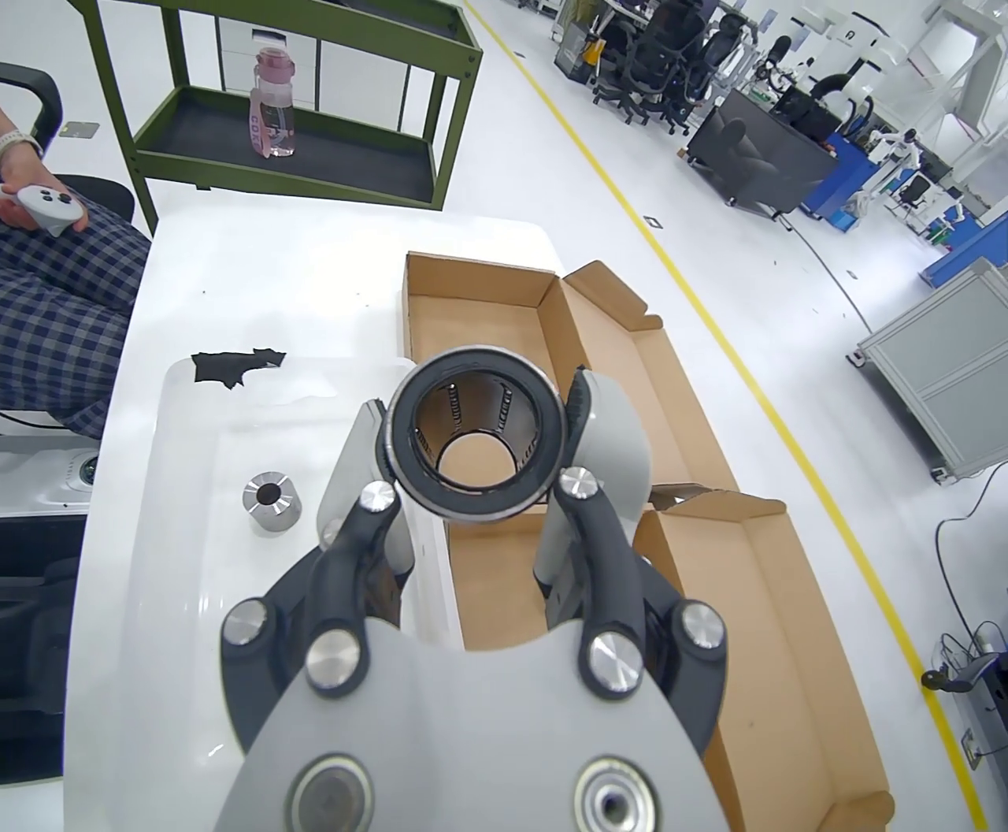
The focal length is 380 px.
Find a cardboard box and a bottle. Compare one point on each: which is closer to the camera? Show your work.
Cardboard box: pixel (792, 758), depth ≈ 31.7 cm
Bottle: pixel (271, 102), depth ≈ 81.4 cm
Comparison: 31.7 < 81.4
Closer: cardboard box
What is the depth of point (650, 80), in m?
3.223
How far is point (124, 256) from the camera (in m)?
0.497
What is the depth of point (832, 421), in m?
1.792
